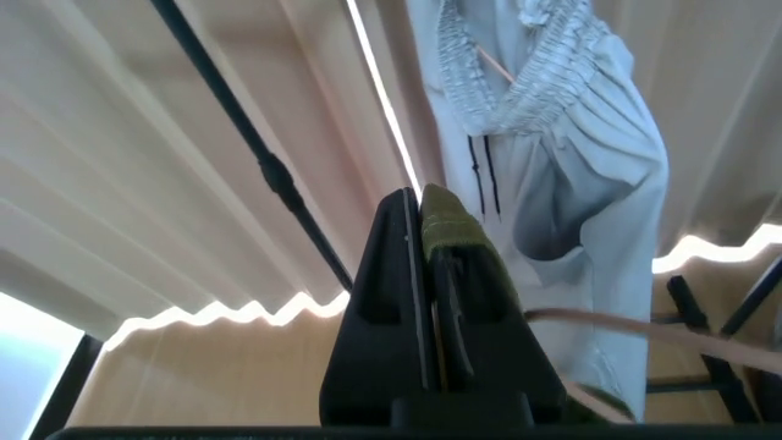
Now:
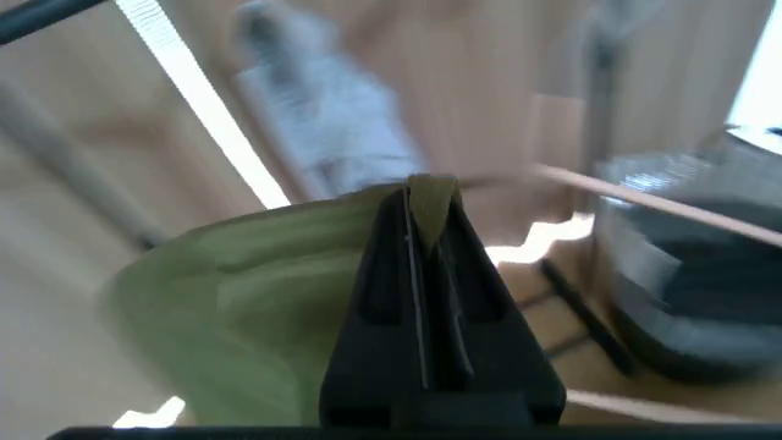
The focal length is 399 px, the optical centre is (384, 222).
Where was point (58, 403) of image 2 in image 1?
[176, 272]
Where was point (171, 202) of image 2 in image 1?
[306, 119]
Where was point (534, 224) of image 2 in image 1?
[688, 236]
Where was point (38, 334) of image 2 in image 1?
[171, 212]
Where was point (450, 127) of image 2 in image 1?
hidden
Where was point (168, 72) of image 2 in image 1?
out of view
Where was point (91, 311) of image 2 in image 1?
[214, 204]
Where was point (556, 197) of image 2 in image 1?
[735, 217]
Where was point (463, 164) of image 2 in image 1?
hidden
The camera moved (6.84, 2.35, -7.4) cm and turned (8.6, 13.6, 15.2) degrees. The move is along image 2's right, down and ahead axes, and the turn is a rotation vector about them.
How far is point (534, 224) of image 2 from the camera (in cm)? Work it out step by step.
In image 1: (688, 236)
Lens distortion: too large to triangulate
Depth ≈ 119.7 cm
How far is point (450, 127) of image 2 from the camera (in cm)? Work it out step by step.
In image 1: hidden, so can't triangulate
Depth ≈ 87.2 cm
